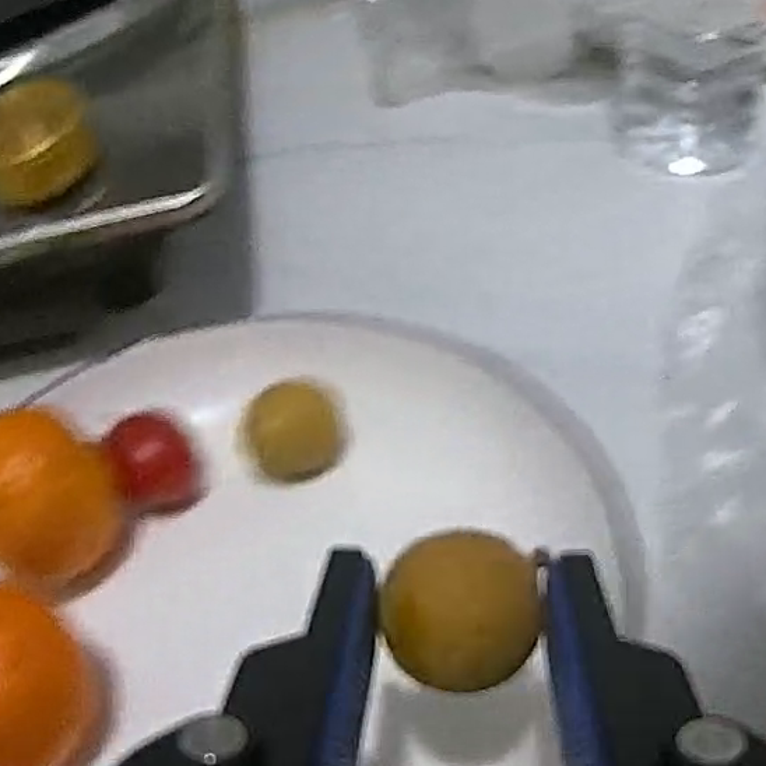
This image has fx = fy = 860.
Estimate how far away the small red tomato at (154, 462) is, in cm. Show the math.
Actual size ≈ 2.8 cm
Opposite edges: (130, 414), (179, 511)
Size in the image = √((179 - 130)² + (511 - 414)²) = 109 px
Distance from the camera = focal length × actual size / size in the image = 860 × 2.8 / 109 = 22.1 cm
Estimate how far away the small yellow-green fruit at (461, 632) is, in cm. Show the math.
Actual size ≈ 2.3 cm
Opposite edges: (461, 529), (461, 694)
Size in the image = 694 - 529 = 165 px
Distance from the camera = focal length × actual size / size in the image = 860 × 2.3 / 165 = 12.0 cm
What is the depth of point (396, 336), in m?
0.23
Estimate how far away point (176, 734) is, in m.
0.08
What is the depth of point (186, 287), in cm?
31.7
